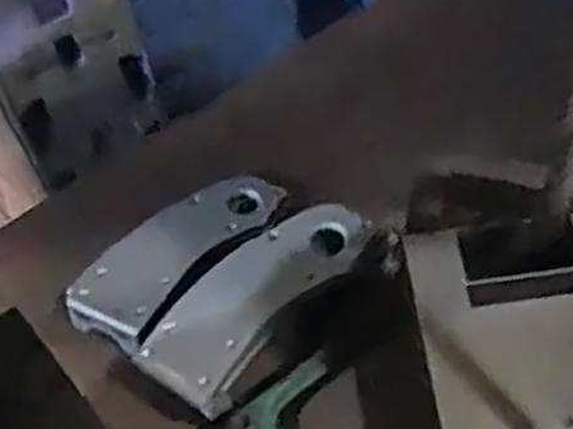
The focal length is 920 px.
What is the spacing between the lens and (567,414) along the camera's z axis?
502 millimetres

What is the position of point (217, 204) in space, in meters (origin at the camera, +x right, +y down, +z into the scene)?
(-0.053, -0.007, 0.730)

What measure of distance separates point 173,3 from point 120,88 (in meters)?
0.193

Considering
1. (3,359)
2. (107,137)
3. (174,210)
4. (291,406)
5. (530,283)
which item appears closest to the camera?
(530,283)

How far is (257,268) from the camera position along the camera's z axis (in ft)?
2.114

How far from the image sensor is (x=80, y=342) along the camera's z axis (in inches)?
27.59

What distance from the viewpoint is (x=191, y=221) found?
28.31 inches

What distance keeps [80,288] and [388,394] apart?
24.4 centimetres

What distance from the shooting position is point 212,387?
0.616 meters

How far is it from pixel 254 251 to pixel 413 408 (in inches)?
6.28

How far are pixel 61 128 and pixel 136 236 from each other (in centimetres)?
27.8

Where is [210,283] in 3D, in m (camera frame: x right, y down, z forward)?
(-0.052, 0.048, 0.647)

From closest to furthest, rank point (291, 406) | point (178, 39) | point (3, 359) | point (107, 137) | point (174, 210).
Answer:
point (291, 406) < point (174, 210) < point (107, 137) < point (178, 39) < point (3, 359)

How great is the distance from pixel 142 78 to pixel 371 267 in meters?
0.396

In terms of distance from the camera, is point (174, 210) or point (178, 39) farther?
point (178, 39)

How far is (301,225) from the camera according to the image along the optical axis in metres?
0.655

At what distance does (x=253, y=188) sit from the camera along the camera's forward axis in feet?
2.437

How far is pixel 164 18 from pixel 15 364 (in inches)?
23.53

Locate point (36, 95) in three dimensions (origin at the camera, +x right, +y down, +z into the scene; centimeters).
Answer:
(-23.6, -11.3, 90.5)

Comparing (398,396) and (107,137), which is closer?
(398,396)

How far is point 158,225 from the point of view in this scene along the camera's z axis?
718mm

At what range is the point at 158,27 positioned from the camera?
1.110 meters

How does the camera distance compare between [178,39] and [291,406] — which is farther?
[178,39]
